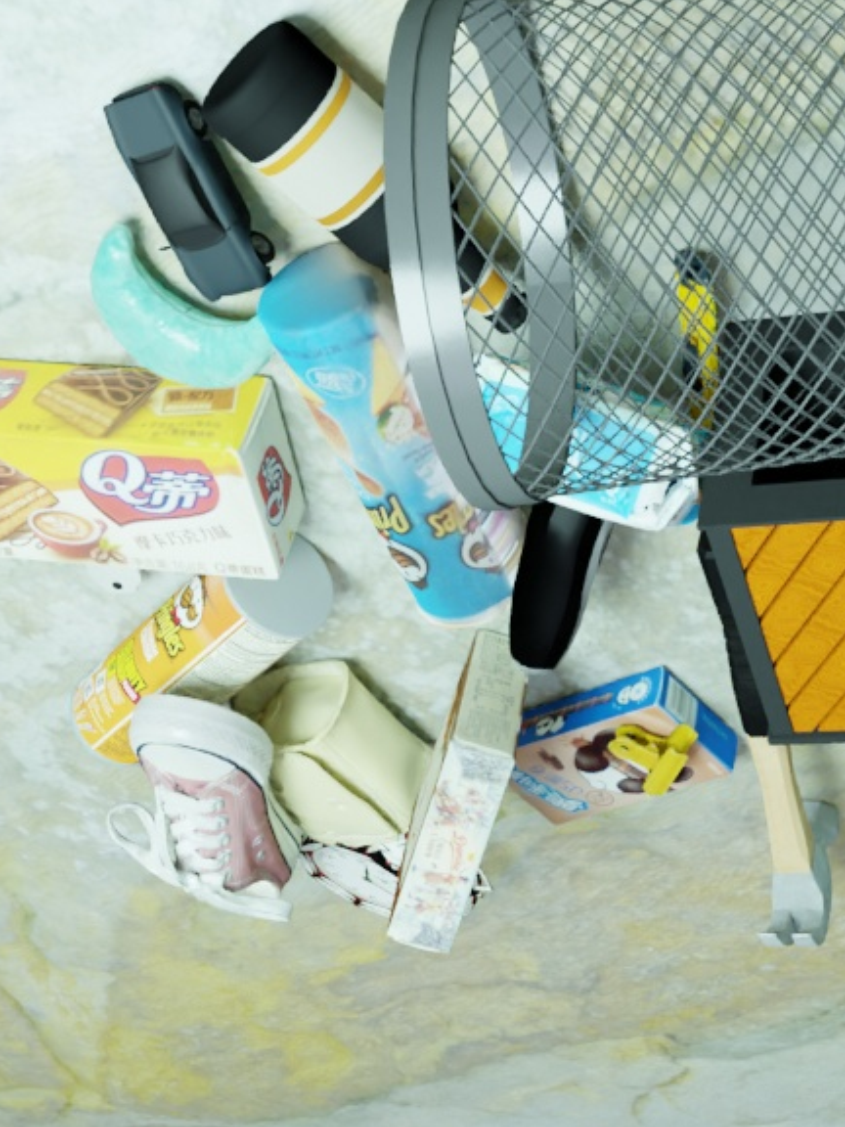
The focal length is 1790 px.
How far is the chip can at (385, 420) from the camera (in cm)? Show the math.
Opposite edges: (295, 257), (494, 617)
Real size across the line of sight ~ 22.1 cm
Size in pixels = sqrt((494 - 295)**2 + (617 - 257)**2) = 411 px
Distance = focal length * real size / size in pixels = 1790 * 22.1 / 411 = 96.3 cm
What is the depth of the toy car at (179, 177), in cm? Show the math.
Opposite edges: (134, 86), (246, 292)
Real size across the line of sight ~ 11.3 cm
Size in pixels = sqrt((246 - 134)**2 + (292 - 86)**2) = 234 px
Distance = focal length * real size / size in pixels = 1790 * 11.3 / 234 = 86.4 cm
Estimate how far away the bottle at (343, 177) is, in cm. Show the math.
Opposite edges: (234, 60), (523, 325)
Real size across the line of sight ~ 18.5 cm
Size in pixels = sqrt((523 - 234)**2 + (325 - 60)**2) = 392 px
Distance = focal length * real size / size in pixels = 1790 * 18.5 / 392 = 84.5 cm
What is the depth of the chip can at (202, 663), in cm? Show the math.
Opposite edges: (81, 737), (320, 555)
Real size across the line of sight ~ 19.1 cm
Size in pixels = sqrt((320 - 81)**2 + (737 - 555)**2) = 300 px
Distance = focal length * real size / size in pixels = 1790 * 19.1 / 300 = 114.0 cm
